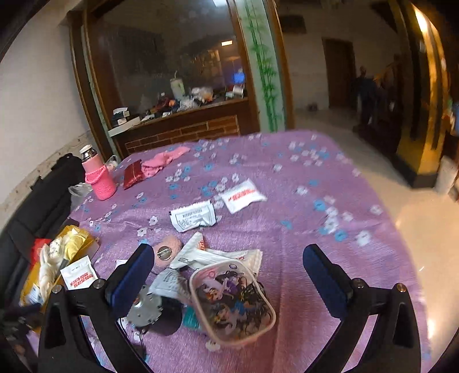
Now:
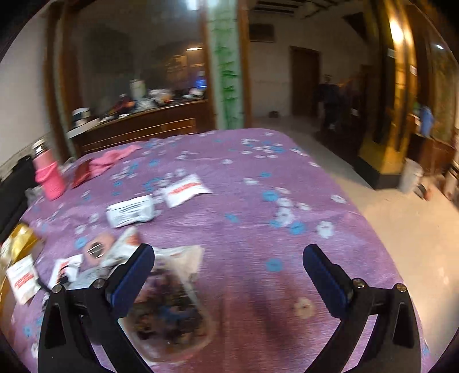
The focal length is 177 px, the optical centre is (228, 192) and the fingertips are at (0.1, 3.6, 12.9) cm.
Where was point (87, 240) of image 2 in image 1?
[151, 242]
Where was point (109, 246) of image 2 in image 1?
[177, 250]
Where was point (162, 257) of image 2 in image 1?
[231, 261]
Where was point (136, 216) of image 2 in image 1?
[199, 221]
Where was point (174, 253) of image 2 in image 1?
[239, 256]
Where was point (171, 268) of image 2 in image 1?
[242, 270]
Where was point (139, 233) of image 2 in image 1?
[205, 238]
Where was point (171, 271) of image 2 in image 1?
[243, 273]
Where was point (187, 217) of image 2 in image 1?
[246, 223]
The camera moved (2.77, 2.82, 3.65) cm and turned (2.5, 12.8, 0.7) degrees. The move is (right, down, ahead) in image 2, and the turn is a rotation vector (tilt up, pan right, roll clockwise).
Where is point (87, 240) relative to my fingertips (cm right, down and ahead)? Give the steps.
In image 1: (151, 242)
Lens distortion: too large to triangulate
Depth ~ 21.2 cm
Right of the camera ~ -23.1 cm
Down from the camera ~ 7.7 cm
From the fingertips = (right, down, depth) - fingertips = (-23.1, 7.7, 21.2) - (0.1, 3.6, 12.9) = (-23.2, 4.1, 8.3) cm
Would the fingertips close on that exact spot? no
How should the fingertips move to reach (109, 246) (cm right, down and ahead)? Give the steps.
In image 1: (177, 250)
Lens distortion: too large to triangulate
Depth ~ 18.9 cm
Right of the camera ~ -16.0 cm
Down from the camera ~ 7.2 cm
From the fingertips = (right, down, depth) - fingertips = (-16.0, 7.2, 18.9) - (0.1, 3.6, 12.9) = (-16.1, 3.6, 6.0) cm
Would the fingertips close on that exact spot? no
